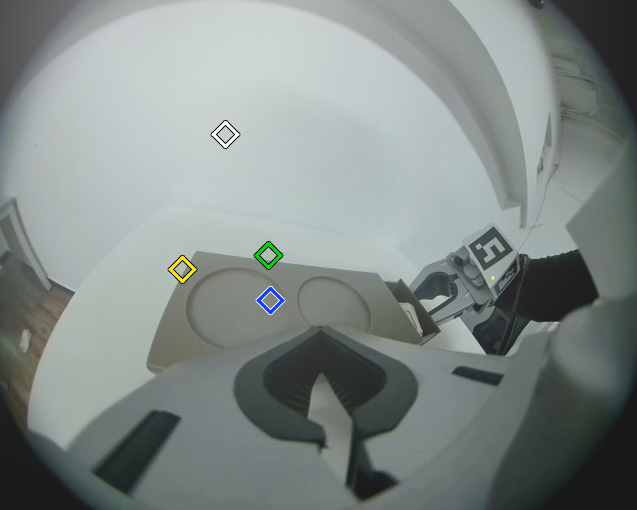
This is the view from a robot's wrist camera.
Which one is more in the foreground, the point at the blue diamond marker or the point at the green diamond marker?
Looking at the point at the blue diamond marker and the point at the green diamond marker, the camera sits closer to the point at the blue diamond marker.
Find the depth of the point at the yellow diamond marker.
Measured from the camera, the point at the yellow diamond marker is 18cm away.
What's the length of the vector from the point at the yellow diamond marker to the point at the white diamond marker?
A string stretched from the point at the yellow diamond marker to the point at the white diamond marker would measure 30cm.
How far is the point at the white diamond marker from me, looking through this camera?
Judging by eye, the point at the white diamond marker is 25cm from the camera.
